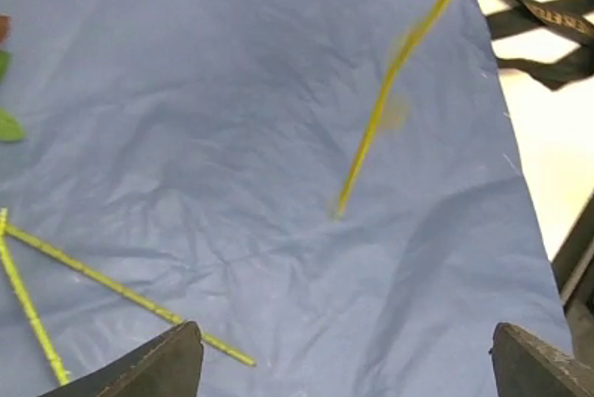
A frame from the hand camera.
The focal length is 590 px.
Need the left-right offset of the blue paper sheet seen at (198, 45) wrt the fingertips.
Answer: 105 mm left
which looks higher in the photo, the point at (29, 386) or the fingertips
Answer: the fingertips
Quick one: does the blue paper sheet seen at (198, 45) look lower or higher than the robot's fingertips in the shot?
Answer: higher
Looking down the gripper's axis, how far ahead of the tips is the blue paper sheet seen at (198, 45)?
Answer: 290 mm
